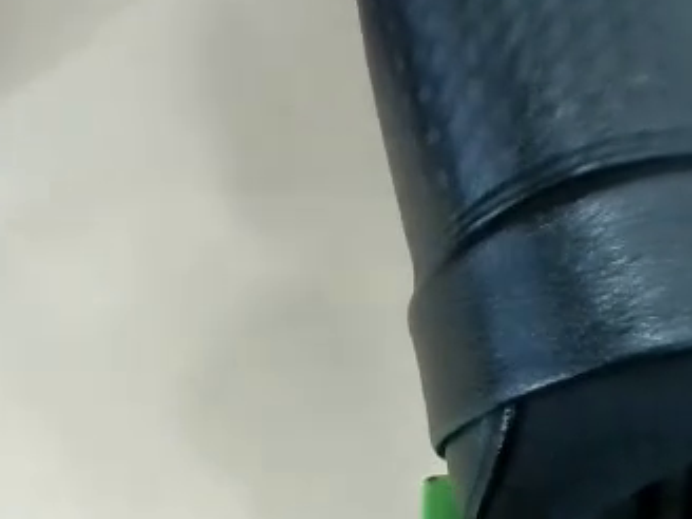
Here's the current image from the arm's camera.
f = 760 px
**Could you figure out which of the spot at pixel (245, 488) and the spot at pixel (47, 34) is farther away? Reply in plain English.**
Of the spot at pixel (245, 488) and the spot at pixel (47, 34), the camera is farther from the spot at pixel (245, 488).

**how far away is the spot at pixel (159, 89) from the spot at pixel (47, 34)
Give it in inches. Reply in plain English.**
The spot at pixel (47, 34) and the spot at pixel (159, 89) sit about 1.9 inches from each other.

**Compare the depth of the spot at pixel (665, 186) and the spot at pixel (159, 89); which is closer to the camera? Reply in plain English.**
In the comparison between the spot at pixel (665, 186) and the spot at pixel (159, 89), the closer to the camera is the spot at pixel (665, 186).

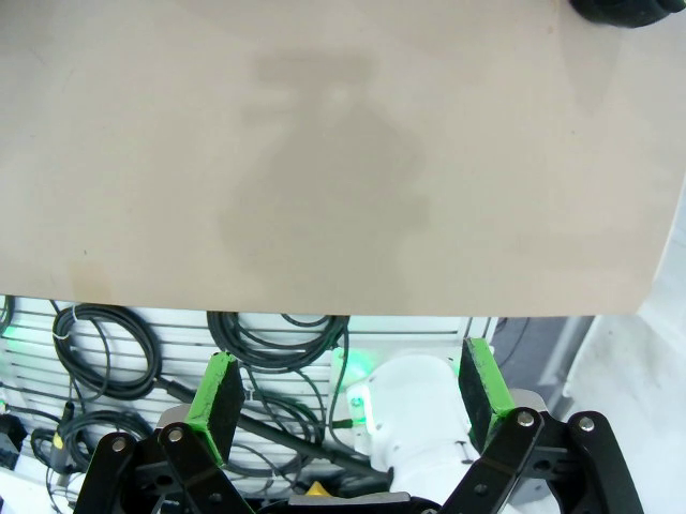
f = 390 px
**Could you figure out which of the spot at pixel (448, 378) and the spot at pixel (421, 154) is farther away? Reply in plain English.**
Of the spot at pixel (448, 378) and the spot at pixel (421, 154), the camera is farther from the spot at pixel (448, 378).

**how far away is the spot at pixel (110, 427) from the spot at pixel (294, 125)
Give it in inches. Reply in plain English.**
The spot at pixel (294, 125) and the spot at pixel (110, 427) sit about 24.2 inches from each other.

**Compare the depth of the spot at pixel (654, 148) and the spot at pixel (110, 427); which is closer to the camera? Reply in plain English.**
In the comparison between the spot at pixel (654, 148) and the spot at pixel (110, 427), the closer to the camera is the spot at pixel (654, 148).

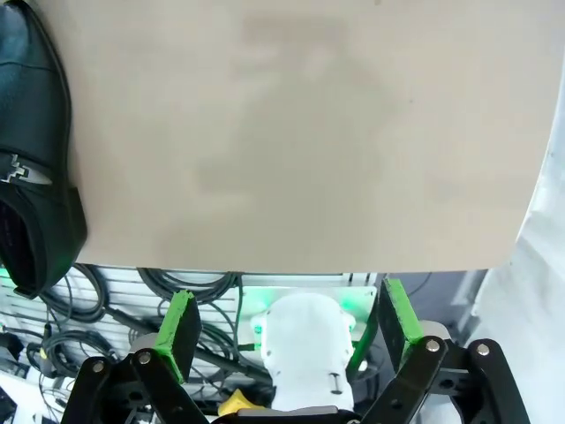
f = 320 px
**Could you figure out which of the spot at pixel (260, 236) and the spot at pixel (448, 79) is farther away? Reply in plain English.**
Of the spot at pixel (260, 236) and the spot at pixel (448, 79), the camera is farther from the spot at pixel (260, 236).

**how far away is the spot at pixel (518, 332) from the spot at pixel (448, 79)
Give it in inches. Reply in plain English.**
The spot at pixel (448, 79) and the spot at pixel (518, 332) sit about 58.8 inches from each other.

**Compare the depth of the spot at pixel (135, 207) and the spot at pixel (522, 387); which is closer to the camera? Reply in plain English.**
In the comparison between the spot at pixel (135, 207) and the spot at pixel (522, 387), the closer to the camera is the spot at pixel (135, 207).

